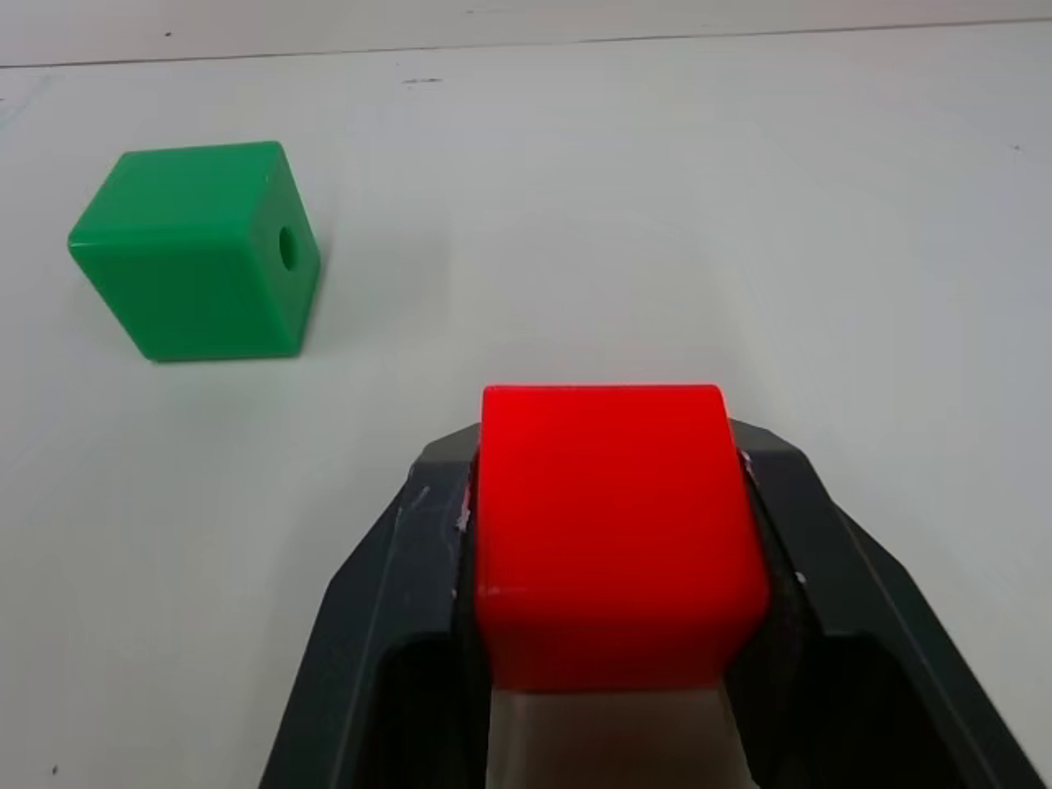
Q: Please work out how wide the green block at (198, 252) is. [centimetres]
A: 4.5
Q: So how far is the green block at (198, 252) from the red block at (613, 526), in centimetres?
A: 8.4
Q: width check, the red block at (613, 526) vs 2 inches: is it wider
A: Nope
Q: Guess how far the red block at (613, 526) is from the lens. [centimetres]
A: 6.5
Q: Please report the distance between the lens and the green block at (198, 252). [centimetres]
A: 10.6
